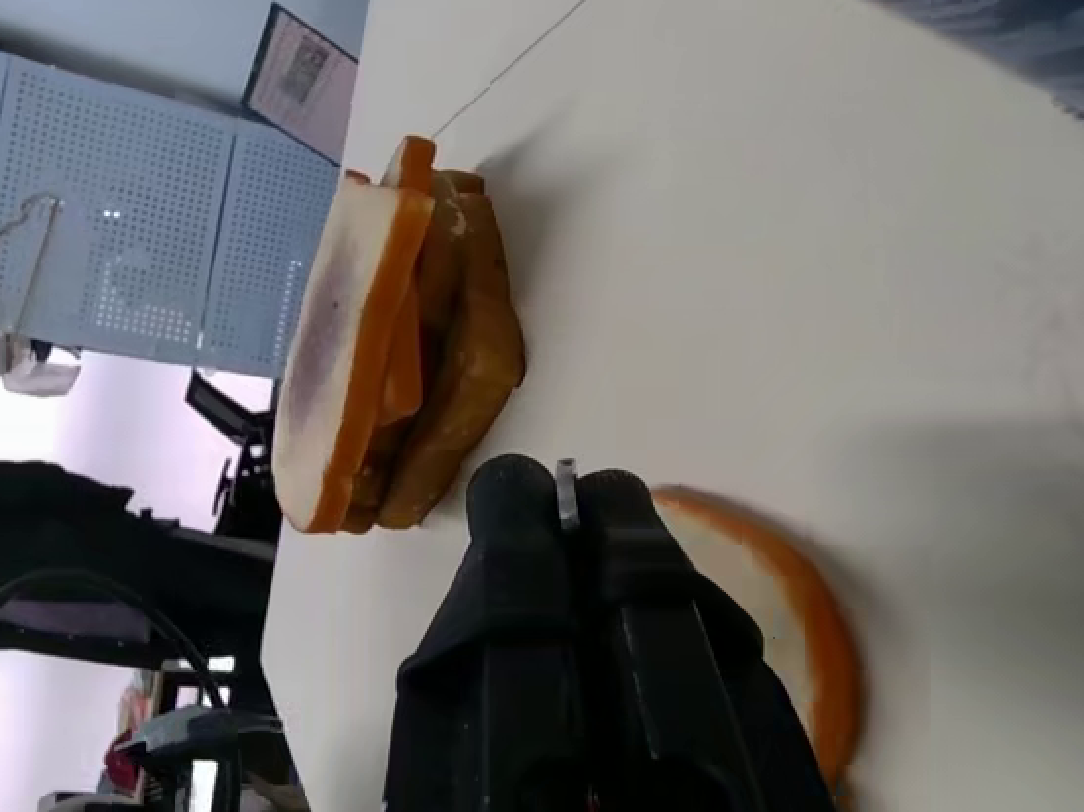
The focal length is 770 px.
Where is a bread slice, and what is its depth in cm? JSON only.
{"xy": [374, 232], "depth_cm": 25.6}
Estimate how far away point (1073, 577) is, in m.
0.101
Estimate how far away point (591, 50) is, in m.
0.260
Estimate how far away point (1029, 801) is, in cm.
10.1
